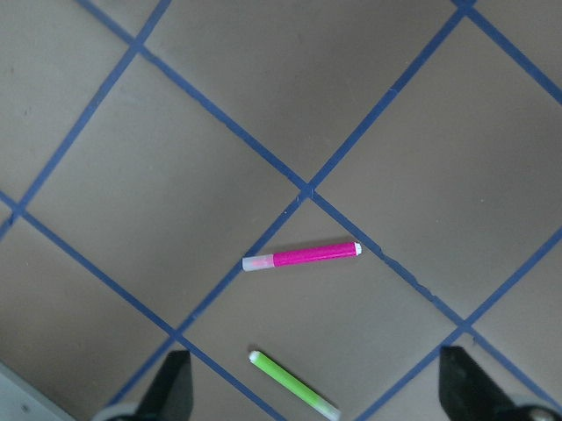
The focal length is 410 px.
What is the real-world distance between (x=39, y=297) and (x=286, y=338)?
1.008 feet

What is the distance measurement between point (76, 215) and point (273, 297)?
24.9 cm

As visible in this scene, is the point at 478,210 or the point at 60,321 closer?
the point at 478,210

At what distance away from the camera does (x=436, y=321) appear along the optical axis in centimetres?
47.0

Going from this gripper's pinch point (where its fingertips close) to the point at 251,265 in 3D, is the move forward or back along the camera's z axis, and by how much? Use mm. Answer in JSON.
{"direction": "forward", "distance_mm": 304}

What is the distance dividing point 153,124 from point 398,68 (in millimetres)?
267

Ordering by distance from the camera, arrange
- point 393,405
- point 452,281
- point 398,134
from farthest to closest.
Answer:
point 393,405
point 452,281
point 398,134

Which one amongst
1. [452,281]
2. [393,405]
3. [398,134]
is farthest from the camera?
[393,405]

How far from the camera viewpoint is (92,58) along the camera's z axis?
1.437 ft

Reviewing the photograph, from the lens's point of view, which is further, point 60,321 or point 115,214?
point 60,321

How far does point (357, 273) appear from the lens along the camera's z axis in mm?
465

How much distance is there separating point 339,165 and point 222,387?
0.309m

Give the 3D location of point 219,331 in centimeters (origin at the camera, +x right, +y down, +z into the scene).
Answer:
(-7.6, 14.6, 49.3)

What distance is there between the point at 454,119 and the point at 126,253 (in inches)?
15.56

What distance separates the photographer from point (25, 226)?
19.03 inches

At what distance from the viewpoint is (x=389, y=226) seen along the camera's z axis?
0.452 meters

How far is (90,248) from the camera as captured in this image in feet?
1.585

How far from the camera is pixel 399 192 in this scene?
1.455 feet

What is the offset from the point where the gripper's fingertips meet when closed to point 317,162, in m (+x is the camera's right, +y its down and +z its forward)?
(0.026, -0.110, 0.283)

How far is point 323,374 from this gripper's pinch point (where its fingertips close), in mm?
365

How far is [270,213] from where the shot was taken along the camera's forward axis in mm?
459

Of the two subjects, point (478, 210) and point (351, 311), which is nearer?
point (478, 210)

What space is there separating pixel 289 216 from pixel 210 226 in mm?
91

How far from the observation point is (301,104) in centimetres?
43.2

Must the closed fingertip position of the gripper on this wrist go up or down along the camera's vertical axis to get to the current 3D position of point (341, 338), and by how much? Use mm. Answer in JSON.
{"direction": "down", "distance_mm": 95}

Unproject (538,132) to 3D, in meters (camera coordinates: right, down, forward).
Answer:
(0.264, -0.081, 0.421)

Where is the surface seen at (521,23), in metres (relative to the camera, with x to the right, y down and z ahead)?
(0.236, -0.185, 0.401)
